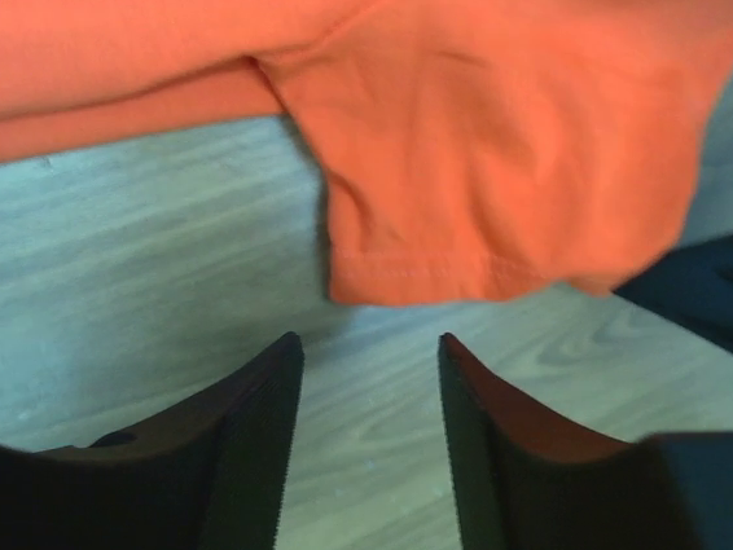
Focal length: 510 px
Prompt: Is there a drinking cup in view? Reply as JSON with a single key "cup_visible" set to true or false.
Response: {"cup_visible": false}

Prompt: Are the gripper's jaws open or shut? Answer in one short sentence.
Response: The gripper's jaws are open.

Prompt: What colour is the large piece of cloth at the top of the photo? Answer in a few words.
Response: Bright orange

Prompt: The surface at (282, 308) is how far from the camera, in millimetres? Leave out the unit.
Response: 171

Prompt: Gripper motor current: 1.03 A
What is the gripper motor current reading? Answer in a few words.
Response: 1.03 A

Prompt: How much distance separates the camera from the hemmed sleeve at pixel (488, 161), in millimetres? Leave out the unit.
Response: 168

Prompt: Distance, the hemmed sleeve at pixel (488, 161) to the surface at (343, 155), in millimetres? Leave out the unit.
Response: 50

